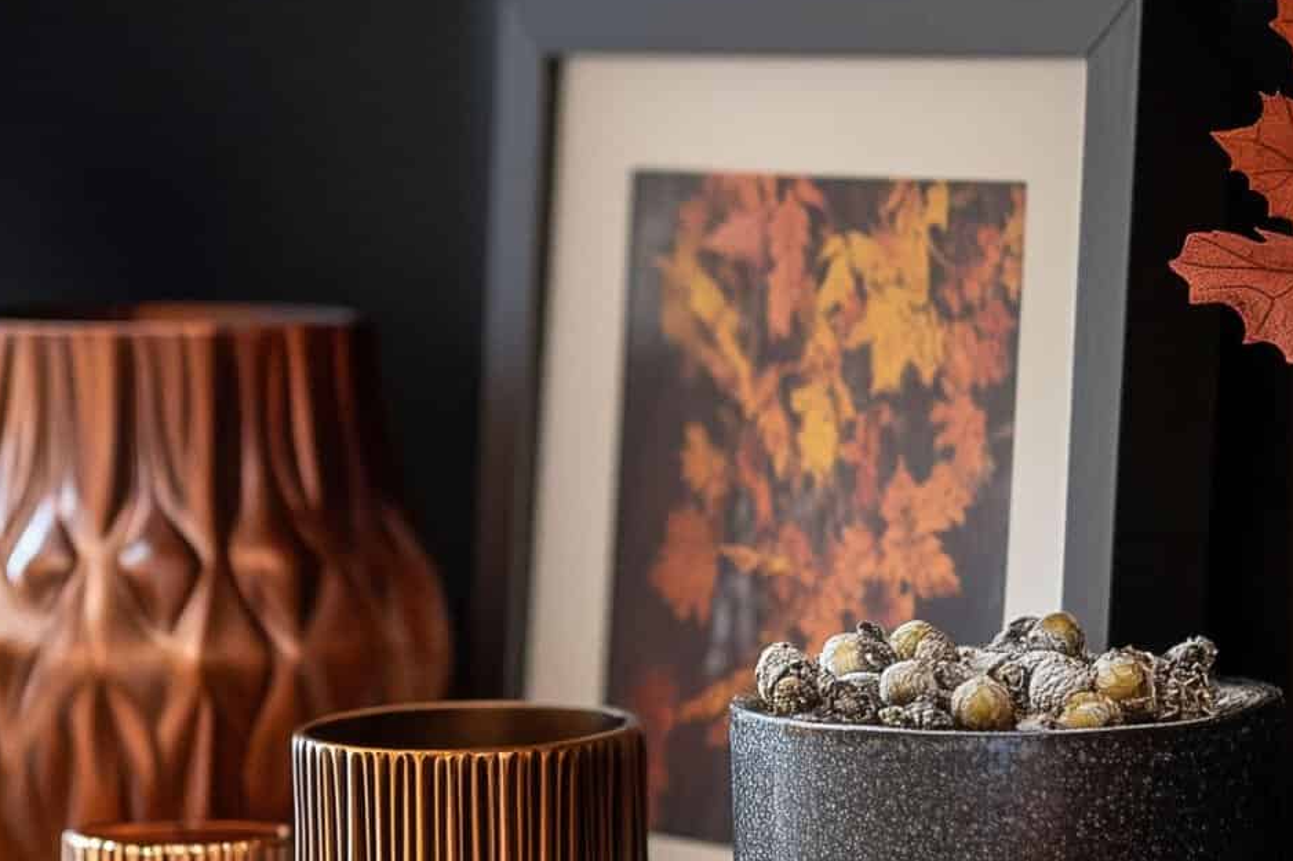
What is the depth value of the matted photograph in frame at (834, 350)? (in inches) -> 54.0 inches, roughly.
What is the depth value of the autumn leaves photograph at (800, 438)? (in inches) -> 54.3 inches, roughly.
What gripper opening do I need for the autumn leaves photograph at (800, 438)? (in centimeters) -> I'd estimate 11.1 centimeters.
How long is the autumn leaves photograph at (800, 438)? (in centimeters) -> close to 18.5 centimeters
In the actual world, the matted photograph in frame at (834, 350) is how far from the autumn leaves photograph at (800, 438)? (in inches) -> Roughly 1.0 inches in a straight line.
